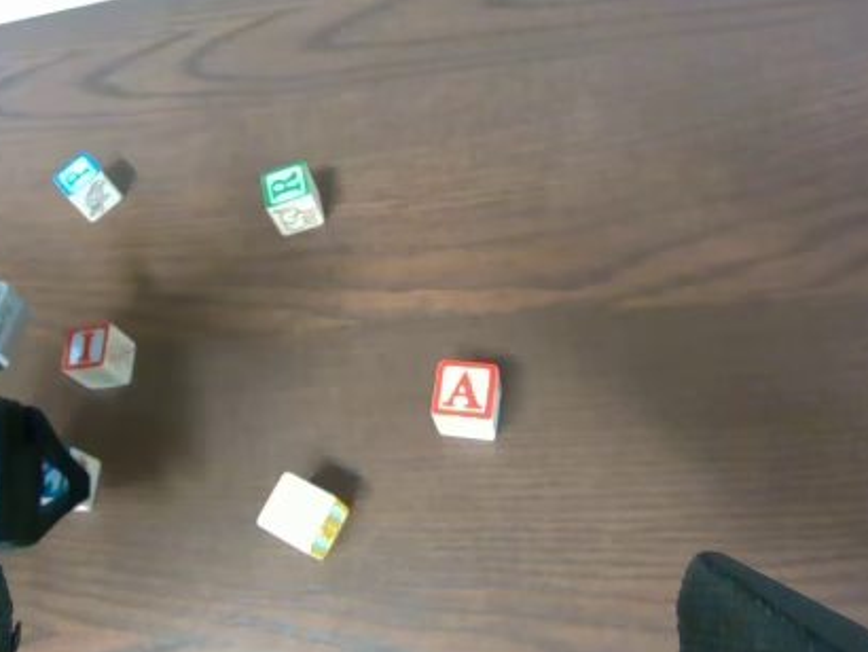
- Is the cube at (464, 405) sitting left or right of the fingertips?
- Going by the photo, right.
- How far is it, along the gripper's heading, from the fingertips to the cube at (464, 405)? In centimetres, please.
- 23 cm or so.
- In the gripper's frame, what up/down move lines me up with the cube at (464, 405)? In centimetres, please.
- The gripper should go 9 cm down.
